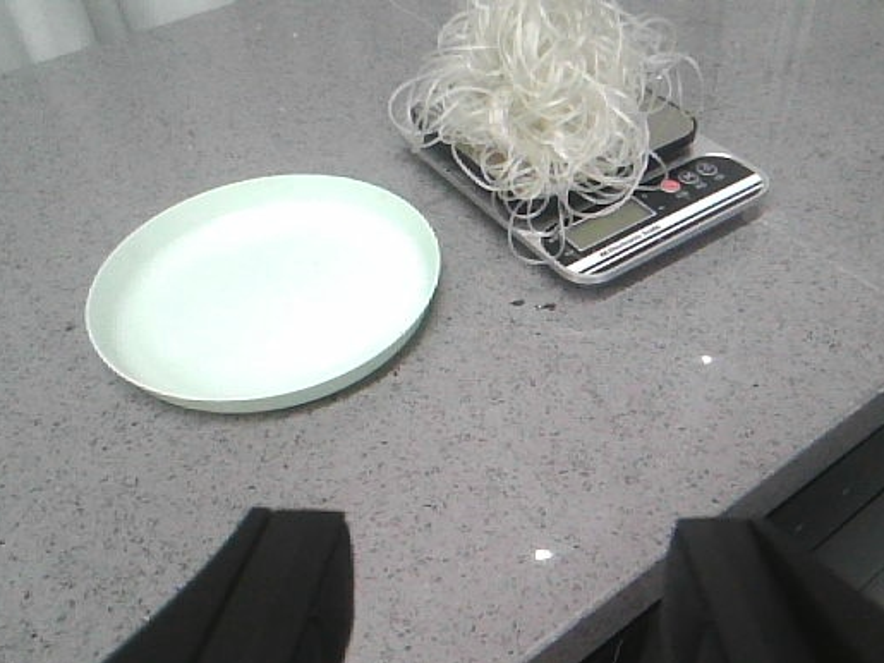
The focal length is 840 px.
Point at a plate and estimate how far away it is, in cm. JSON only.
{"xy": [266, 292], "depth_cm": 46.3}
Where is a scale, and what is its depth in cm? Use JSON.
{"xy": [702, 184], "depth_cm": 49.1}
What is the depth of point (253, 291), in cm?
46.4
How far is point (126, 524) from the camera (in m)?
0.367
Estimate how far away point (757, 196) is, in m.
0.484
